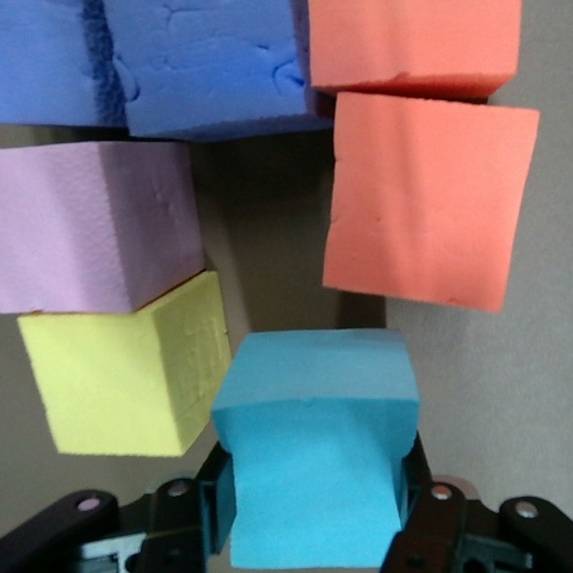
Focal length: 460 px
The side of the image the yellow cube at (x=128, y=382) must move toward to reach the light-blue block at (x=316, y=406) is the right.
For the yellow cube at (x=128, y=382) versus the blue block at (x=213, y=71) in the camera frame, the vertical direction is down.
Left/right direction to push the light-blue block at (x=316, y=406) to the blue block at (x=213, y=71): left.
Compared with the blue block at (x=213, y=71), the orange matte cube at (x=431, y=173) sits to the right in the photo.
